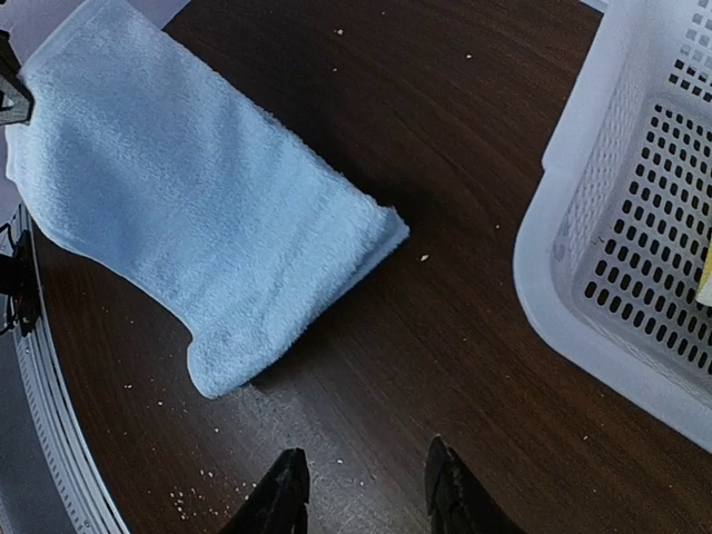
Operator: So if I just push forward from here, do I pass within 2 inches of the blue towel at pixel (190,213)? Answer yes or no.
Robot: No
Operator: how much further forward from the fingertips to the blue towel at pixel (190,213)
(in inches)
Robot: 6.7 inches
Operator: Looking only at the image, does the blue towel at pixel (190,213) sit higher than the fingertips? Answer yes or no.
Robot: Yes
